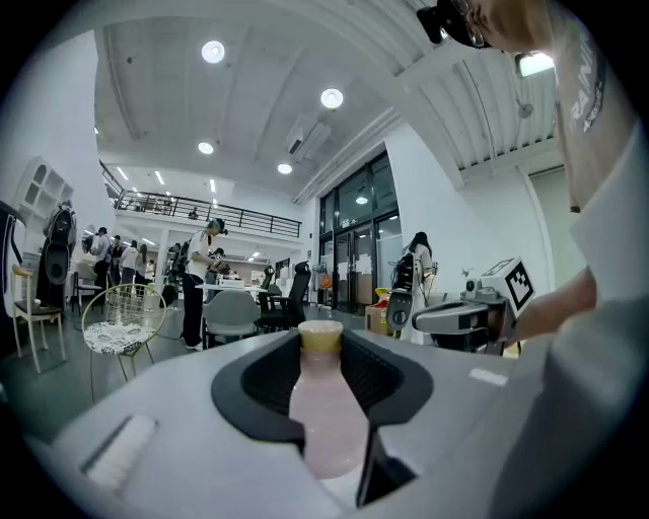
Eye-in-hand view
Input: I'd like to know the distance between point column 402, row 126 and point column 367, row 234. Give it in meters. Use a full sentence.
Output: Taking depth into account, point column 402, row 126 and point column 367, row 234 are 3.09 metres apart.
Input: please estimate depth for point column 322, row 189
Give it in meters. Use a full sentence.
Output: The range from the camera to point column 322, row 189 is 5.68 metres.
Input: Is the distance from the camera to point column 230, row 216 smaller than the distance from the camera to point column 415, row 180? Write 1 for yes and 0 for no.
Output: 0
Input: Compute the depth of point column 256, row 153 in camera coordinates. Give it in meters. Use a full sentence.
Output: Point column 256, row 153 has a depth from the camera of 4.70 metres.
